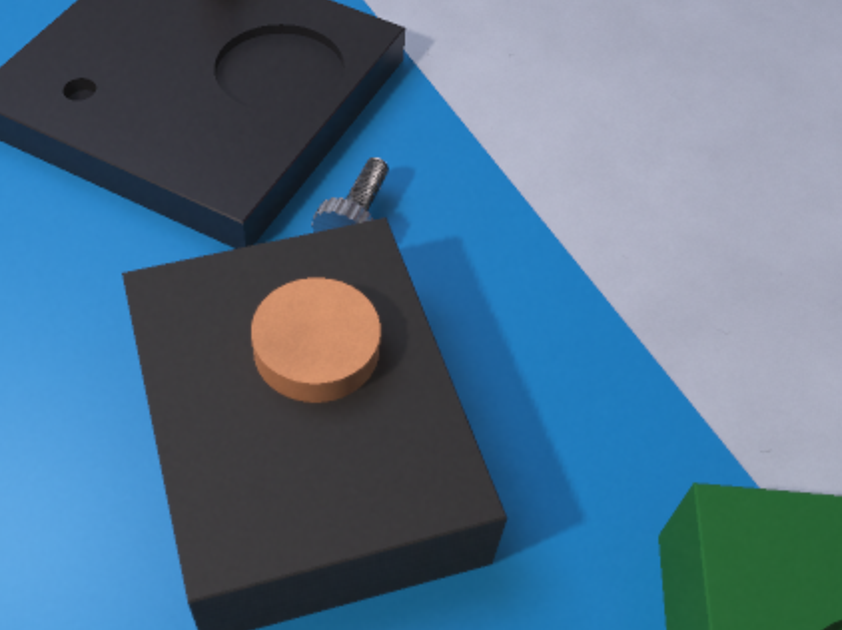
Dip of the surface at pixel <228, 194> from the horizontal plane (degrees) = 0
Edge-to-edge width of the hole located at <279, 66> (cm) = 4.4
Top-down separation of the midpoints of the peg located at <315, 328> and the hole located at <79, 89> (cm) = 13.8
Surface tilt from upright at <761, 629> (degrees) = 90
